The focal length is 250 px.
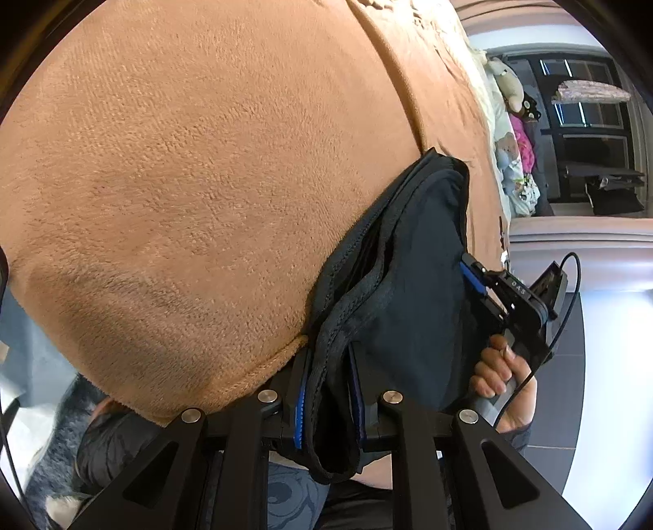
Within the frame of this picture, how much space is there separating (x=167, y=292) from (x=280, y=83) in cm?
12.4

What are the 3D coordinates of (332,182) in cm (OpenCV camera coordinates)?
(0.2, -5.7, 13.6)

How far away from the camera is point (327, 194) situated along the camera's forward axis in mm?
132

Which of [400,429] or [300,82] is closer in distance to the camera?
[400,429]

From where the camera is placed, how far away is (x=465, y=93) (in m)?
0.50

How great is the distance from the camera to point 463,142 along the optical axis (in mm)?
388

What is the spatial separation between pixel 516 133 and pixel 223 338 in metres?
1.87

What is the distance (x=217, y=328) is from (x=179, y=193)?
0.05m

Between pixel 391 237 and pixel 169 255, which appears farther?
pixel 391 237

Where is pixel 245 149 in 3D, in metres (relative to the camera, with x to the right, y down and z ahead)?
(-0.036, -0.059, 0.096)

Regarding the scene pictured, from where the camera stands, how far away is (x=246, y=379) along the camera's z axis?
91mm

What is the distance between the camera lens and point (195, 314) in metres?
0.08

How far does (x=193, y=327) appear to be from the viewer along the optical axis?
0.257 ft

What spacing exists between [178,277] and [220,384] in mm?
43

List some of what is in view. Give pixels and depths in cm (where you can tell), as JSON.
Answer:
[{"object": "pants", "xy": [407, 261]}, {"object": "brown fleece blanket", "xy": [203, 184], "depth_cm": 8.2}]

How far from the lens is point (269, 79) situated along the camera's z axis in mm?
102

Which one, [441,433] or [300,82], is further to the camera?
[300,82]

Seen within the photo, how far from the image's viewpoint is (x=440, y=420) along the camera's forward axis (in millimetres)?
64
